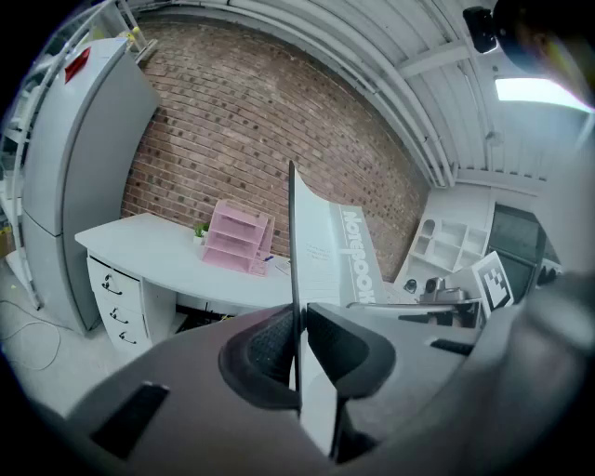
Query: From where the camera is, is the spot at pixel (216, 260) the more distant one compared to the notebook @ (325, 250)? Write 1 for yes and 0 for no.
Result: 1
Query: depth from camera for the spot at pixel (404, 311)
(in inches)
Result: 3.8
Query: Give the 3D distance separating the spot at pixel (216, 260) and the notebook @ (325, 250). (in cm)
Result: 65.2
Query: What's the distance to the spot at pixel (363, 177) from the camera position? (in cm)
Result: 125.3
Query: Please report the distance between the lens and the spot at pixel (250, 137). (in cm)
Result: 81.0
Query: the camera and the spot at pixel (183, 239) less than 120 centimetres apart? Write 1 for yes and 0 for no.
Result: 1
